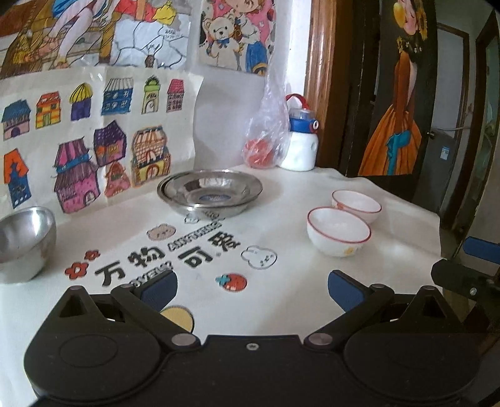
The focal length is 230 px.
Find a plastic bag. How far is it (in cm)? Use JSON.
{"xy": [268, 130], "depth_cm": 48.8}
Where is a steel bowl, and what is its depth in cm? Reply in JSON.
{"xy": [203, 194], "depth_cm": 38.3}
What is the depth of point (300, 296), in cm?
21.9
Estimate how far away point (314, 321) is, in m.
0.19
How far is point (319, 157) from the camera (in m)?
0.65
